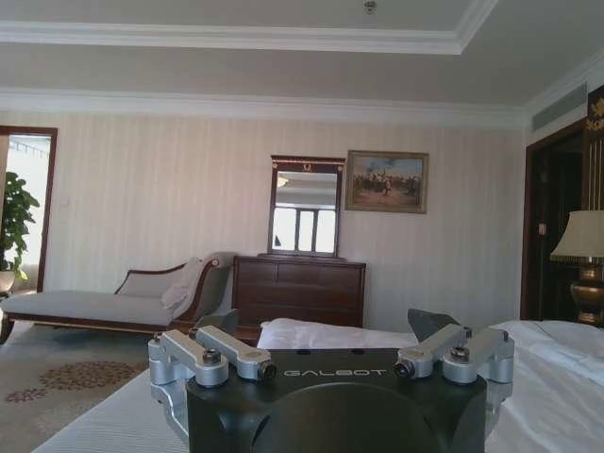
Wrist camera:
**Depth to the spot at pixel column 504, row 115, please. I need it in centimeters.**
It's roughly 369.4 cm from the lens.

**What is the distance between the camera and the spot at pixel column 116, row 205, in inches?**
The spot at pixel column 116, row 205 sits about 151.8 in away.

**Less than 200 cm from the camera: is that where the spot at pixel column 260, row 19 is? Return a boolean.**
False

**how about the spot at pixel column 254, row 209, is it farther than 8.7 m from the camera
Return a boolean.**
False

